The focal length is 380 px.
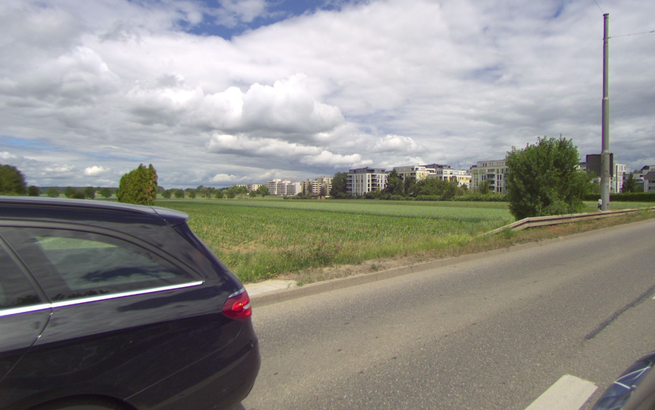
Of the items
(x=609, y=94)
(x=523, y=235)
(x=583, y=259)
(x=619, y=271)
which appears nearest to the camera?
(x=619, y=271)

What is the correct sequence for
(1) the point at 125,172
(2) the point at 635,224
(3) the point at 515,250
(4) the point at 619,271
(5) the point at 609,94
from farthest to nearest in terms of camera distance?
(1) the point at 125,172 > (5) the point at 609,94 > (2) the point at 635,224 > (3) the point at 515,250 > (4) the point at 619,271

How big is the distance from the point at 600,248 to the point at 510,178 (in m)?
5.21

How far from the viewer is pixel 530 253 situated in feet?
30.9

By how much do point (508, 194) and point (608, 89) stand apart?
1009cm

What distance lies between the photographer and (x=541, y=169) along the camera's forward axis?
14.5 metres

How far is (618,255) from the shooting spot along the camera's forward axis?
927cm

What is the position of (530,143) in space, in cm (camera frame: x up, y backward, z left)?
(244, -1565, -828)

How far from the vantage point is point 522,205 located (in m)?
15.1

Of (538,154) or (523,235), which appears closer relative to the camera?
(523,235)

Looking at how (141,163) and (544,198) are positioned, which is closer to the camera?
(544,198)

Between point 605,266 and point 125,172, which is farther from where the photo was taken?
point 125,172

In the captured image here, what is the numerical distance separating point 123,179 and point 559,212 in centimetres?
2409

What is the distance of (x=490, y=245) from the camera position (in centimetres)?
939

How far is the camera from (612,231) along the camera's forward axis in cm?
1497

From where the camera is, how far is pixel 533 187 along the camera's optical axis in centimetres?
1486

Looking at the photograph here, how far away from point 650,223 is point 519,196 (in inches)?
332

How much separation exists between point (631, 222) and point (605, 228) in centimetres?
420

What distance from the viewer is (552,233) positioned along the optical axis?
11922mm

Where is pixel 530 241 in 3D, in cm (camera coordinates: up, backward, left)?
(-97, -1070, -561)

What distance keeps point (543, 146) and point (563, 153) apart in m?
0.93

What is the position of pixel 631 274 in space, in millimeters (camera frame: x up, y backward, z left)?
(-1246, -7265, -5676)

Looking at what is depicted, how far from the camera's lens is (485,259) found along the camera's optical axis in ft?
27.7
